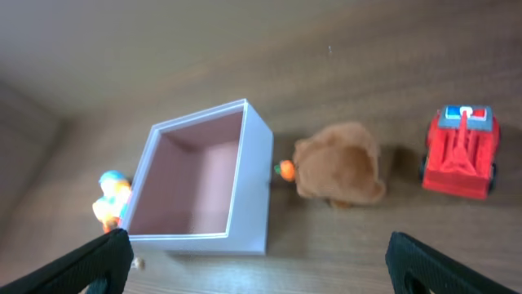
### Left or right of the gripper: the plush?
Right.

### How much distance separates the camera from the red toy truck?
0.230 m.

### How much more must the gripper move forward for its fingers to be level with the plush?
0.173 m.

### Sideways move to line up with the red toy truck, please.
0.174 m to the right.

